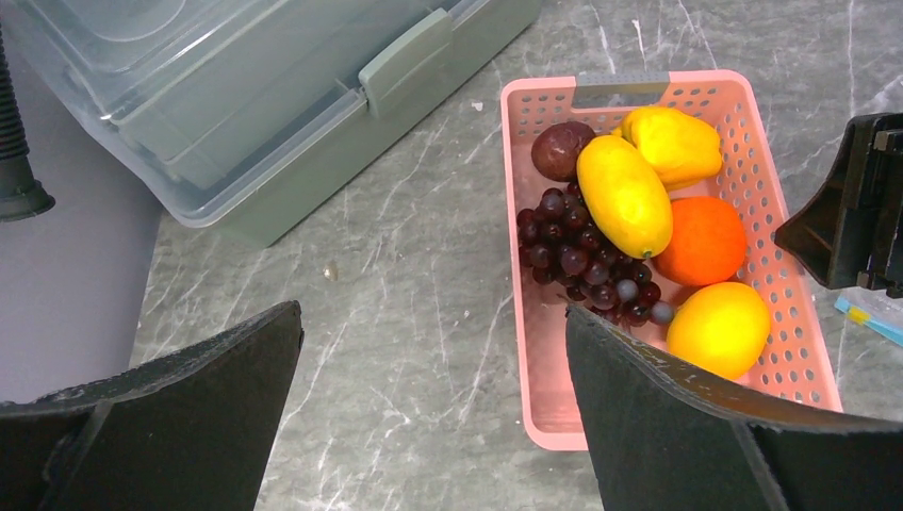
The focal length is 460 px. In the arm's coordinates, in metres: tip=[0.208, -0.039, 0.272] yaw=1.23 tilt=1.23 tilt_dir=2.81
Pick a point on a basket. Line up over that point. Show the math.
Basket: pixel (791, 375)
Going straight down, the gripper lands at: (449, 381)
Gap right in the image: about 0.252 m
Gap up in the image: about 0.000 m
Image right, in the arm's axes = (cos(yaw), sin(yaw)) = (cos(1.23), sin(1.23)) = (0.334, 0.942)
Image up, in the arm's axes = (-sin(yaw), cos(yaw)) = (-0.942, 0.334)
Move = gap right * image right + gap up * image up = 0.252 * (0.334, 0.942) + 0.000 * (-0.942, 0.334) = (0.084, 0.237) m
New position = tip + move = (0.208, -0.039) + (0.084, 0.237) = (0.292, 0.198) m
Distance to move = sqrt(0.084^2 + 0.237^2) = 0.251 m
Lined up before the move (within 0.02 m)? 0.251 >= 0.02, so no
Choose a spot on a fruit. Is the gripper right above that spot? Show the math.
Fruit: pixel (719, 329)
Going straight down, the gripper lands at: (449, 381)
Gap right in the image: about 0.201 m
Gap up in the image: about 0.032 m
Image right, in the arm's axes = (cos(yaw), sin(yaw)) = (cos(1.23), sin(1.23)) = (0.334, 0.942)
Image up, in the arm's axes = (-sin(yaw), cos(yaw)) = (-0.942, 0.334)
Move = gap right * image right + gap up * image up = 0.201 * (0.334, 0.942) + 0.032 * (-0.942, 0.334) = (0.037, 0.200) m
New position = tip + move = (0.208, -0.039) + (0.037, 0.200) = (0.245, 0.161) m
Distance to move = sqrt(0.037^2 + 0.200^2) = 0.203 m
Lined up (within 0.02 m)? 0.203 >= 0.02, so no
